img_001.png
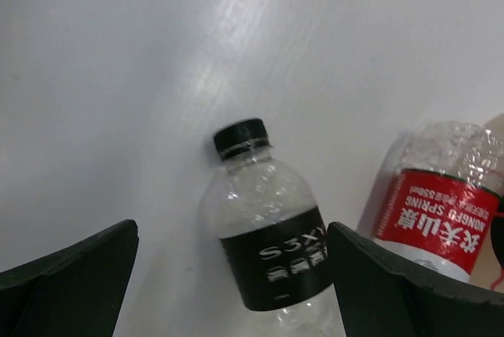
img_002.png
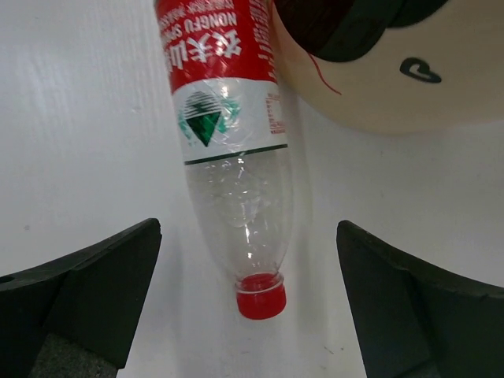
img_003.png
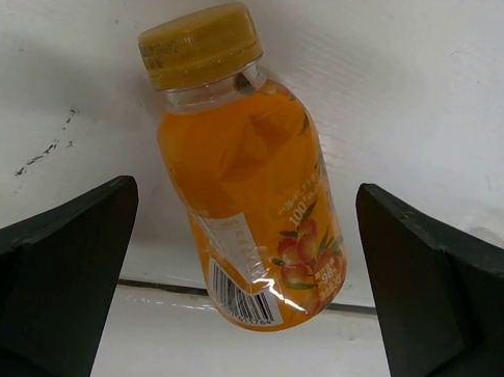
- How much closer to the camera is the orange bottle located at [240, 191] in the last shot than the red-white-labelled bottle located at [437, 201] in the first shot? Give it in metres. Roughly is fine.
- 0.07 m
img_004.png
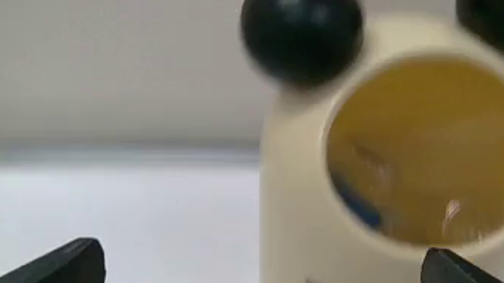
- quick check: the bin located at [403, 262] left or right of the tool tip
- right
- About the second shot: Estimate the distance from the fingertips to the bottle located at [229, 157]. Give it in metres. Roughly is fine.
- approximately 0.04 m
